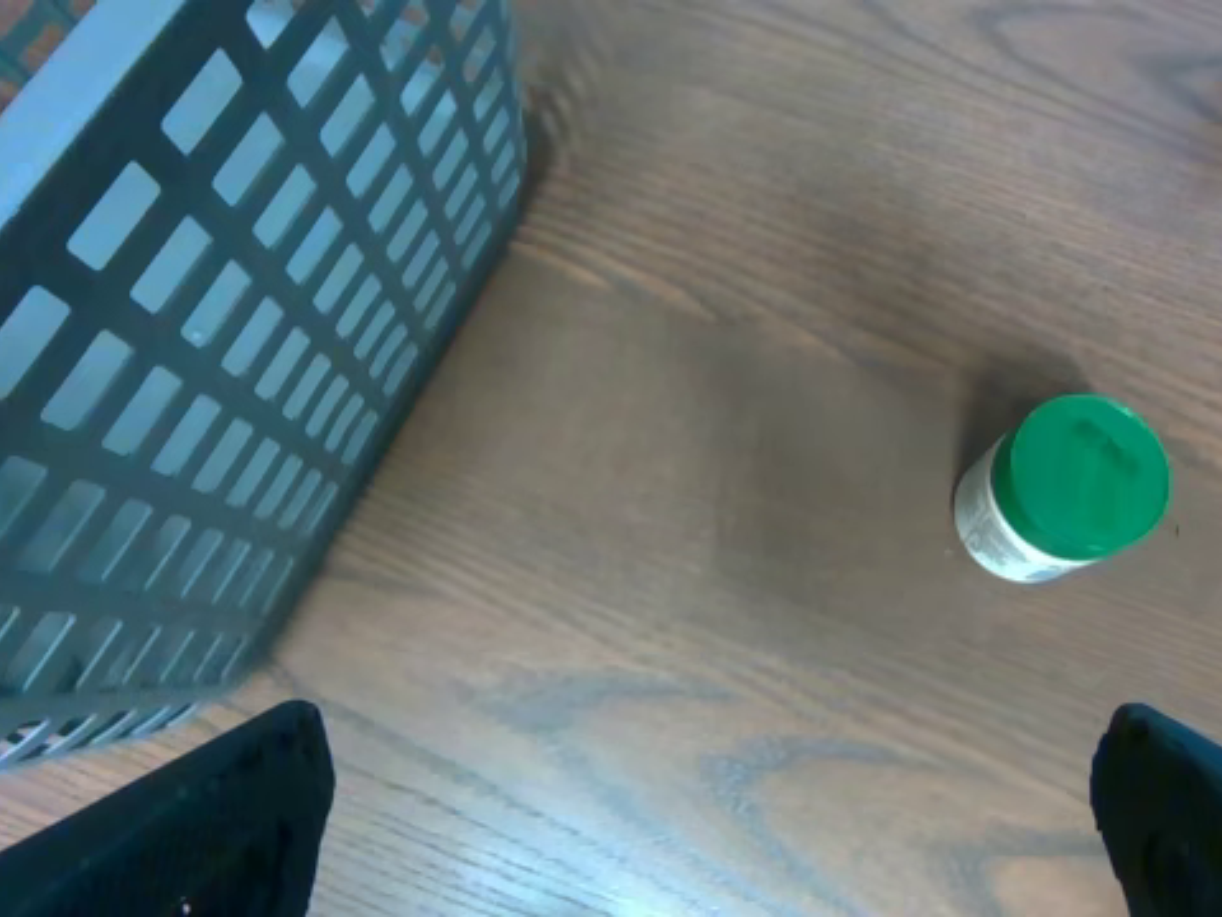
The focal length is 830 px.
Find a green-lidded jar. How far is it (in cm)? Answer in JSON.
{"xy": [1065, 492], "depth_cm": 33.1}
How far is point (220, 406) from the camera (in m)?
0.256
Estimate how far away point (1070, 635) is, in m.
0.396
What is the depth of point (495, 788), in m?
0.373
